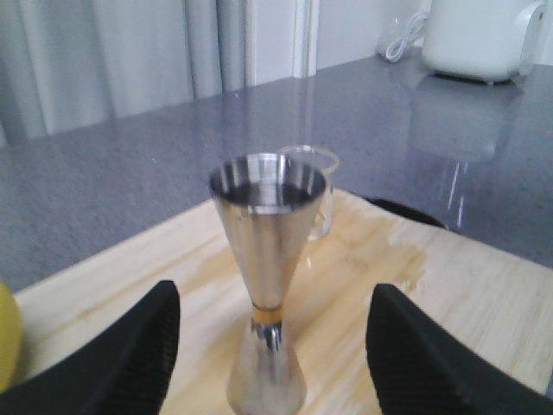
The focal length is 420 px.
Were the photo reflected across its vertical midline, where would the lemon near 10,317 end up, left or right?
Right

Which would survive longer if the image were gradually cropped from the left: the jigger near 268,194 or the lemon near 10,317?
The jigger

After turning the picture upside down, would the jigger near 268,194 end up nearer the bottom edge than the lemon near 10,317?
Yes

